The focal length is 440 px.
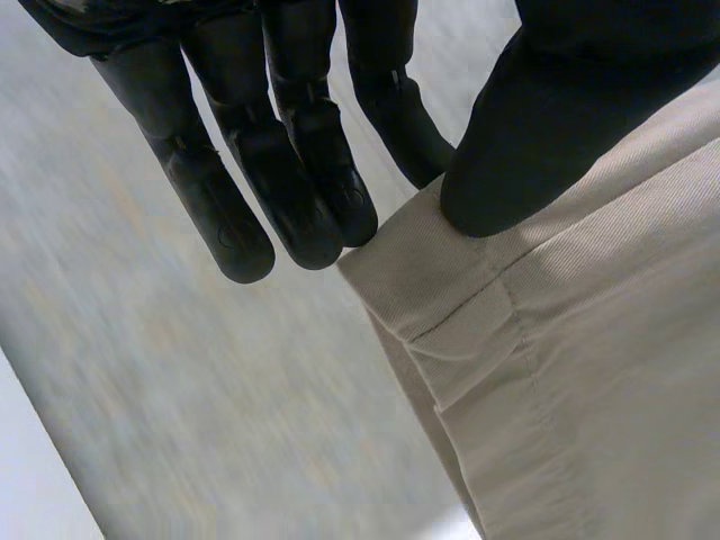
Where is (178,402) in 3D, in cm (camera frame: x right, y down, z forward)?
(-23.6, 16.6, 56.8)

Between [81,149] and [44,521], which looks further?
[81,149]

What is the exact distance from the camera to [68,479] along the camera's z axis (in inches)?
21.40

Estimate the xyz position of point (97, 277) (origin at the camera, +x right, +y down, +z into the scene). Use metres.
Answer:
(-0.348, 0.005, 0.579)

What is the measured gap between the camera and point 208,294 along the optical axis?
1.926 feet

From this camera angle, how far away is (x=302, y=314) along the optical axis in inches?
23.33

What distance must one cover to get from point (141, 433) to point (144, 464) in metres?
0.038

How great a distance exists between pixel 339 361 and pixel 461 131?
374mm

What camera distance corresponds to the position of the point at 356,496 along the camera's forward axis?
570 mm

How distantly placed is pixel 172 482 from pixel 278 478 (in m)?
0.133

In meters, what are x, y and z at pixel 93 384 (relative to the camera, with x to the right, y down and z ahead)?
(-0.343, 0.142, 0.563)

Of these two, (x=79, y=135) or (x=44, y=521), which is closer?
(x=44, y=521)

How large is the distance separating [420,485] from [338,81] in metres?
0.567

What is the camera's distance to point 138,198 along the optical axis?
59.5 centimetres

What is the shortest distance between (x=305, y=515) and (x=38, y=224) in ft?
1.701

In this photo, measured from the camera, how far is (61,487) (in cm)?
53.1

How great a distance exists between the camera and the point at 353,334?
595 millimetres

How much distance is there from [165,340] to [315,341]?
0.195 metres

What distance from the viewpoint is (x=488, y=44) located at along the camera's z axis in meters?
0.662

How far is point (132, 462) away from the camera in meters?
0.556
